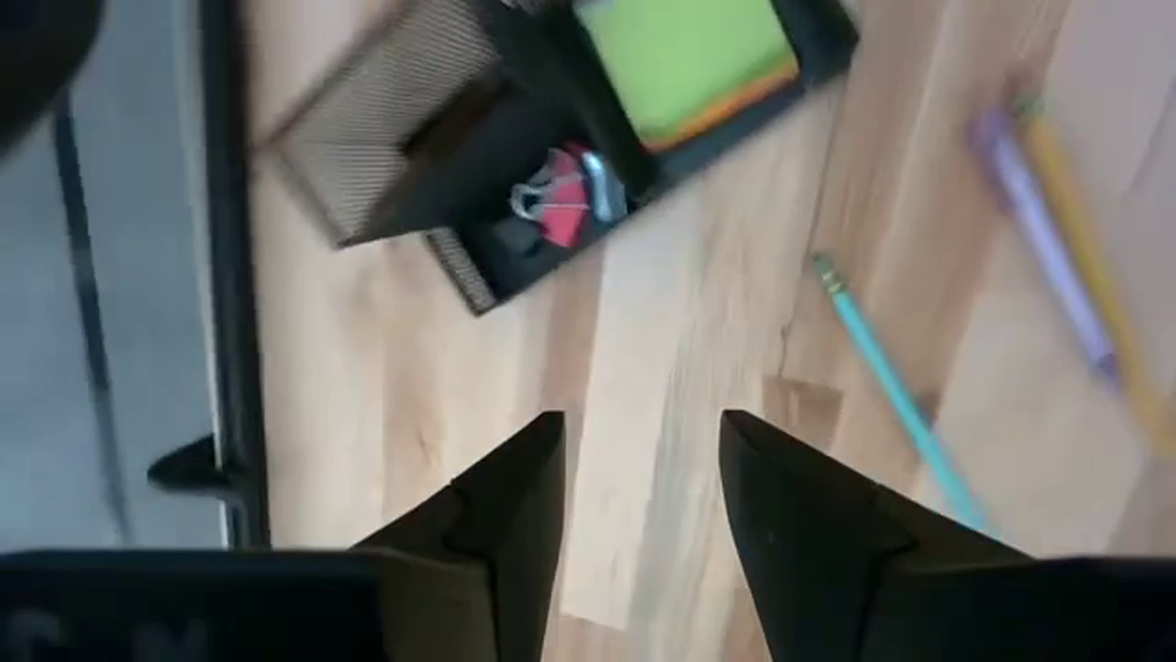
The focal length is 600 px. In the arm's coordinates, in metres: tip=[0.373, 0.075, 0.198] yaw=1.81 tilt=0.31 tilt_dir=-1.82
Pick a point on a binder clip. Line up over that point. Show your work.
Binder clip: at (559, 194)
Going straight down, the gripper lands at: (723, 294)
Error right in the picture ≈ -0.082 m
Error up in the picture ≈ 0.050 m
Picture right, in the arm's axes = (cos(yaw), sin(yaw)) = (cos(1.81), sin(1.81)) = (-0.237, 0.972)
Picture up, in the arm's axes = (-sin(yaw), cos(yaw)) = (-0.972, -0.237)
Move = error right × picture right + error up × picture up = -0.082 × (-0.237, 0.972) + 0.050 × (-0.972, -0.237) = (-0.029, -0.092) m
Goal = tip + move = (0.373, 0.075) + (-0.029, -0.092) = (0.344, -0.017) m
Distance to move = √((-0.029)² + (-0.092)²) = 0.096 m
Lined up to begin with (within 0.02 m)? 0.096 ≥ 0.02, so no
